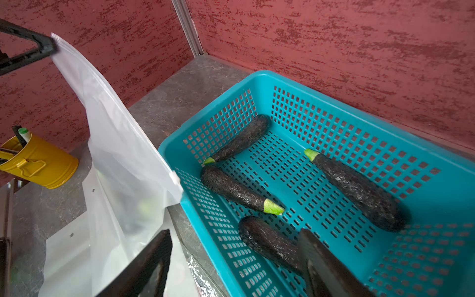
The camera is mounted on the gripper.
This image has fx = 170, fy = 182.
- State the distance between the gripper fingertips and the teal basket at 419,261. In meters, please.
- 0.215 m.
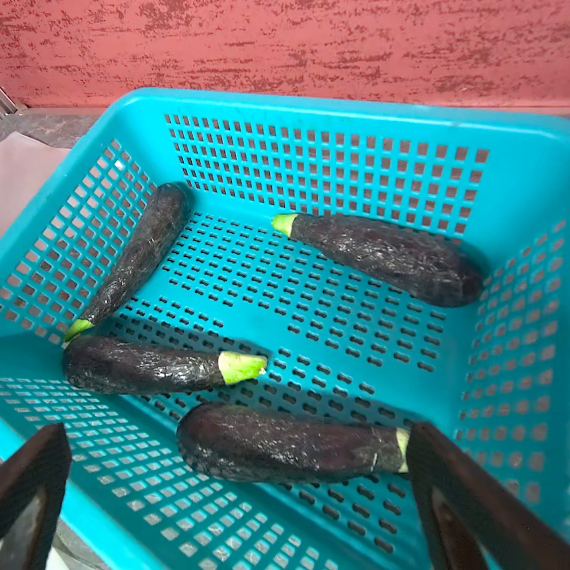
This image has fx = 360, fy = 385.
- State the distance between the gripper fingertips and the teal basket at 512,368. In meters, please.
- 0.158 m.
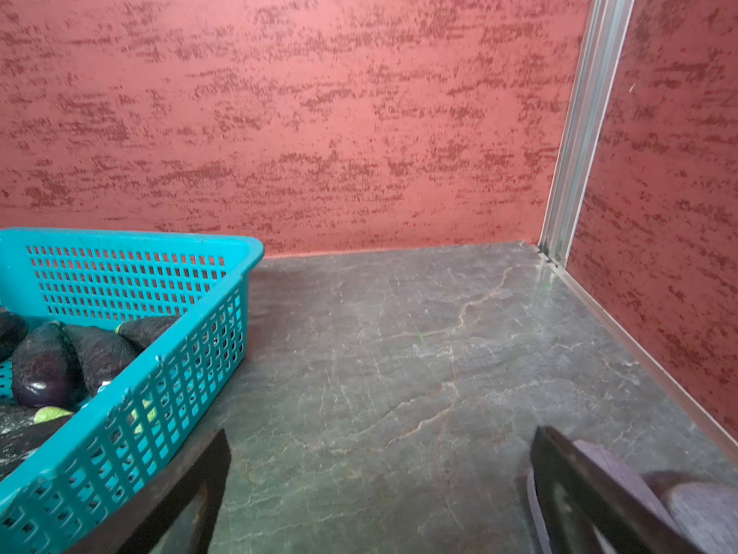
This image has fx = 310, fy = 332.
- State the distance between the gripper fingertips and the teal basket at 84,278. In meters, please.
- 0.423 m.
